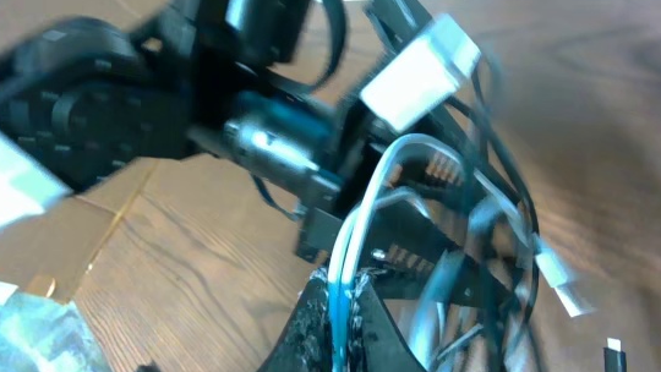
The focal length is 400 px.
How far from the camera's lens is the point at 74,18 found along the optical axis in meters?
0.20

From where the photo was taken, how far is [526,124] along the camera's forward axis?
45.6cm

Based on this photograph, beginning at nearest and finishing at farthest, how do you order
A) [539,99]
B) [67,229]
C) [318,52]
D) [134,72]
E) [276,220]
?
[134,72] → [539,99] → [276,220] → [318,52] → [67,229]

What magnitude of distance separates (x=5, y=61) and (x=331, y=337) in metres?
0.20

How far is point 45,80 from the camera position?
160 millimetres

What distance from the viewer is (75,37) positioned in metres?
0.17

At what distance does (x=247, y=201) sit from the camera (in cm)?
67.6

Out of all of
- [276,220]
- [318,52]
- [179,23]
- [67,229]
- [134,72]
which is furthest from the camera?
[67,229]

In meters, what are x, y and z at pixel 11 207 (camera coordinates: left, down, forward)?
(0.143, 0.010, 0.178)

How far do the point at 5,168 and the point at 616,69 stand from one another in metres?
0.53

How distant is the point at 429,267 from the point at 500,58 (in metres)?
0.42

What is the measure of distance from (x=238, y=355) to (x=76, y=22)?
47.5cm

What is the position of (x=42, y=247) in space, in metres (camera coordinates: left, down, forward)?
(0.596, 0.128, 0.823)

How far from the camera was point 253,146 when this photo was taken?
0.21 m

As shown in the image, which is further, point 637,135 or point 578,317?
point 637,135

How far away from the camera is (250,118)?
0.701ft

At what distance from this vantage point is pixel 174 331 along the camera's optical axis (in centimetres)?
64.3

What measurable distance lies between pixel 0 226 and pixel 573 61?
0.54 meters

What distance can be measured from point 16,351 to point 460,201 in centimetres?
102.1

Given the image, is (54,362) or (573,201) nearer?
(573,201)

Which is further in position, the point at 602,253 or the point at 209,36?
the point at 602,253

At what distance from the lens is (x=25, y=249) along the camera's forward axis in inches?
31.67

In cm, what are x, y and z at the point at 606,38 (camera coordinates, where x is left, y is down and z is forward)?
(-31.8, -17.0, 44.6)
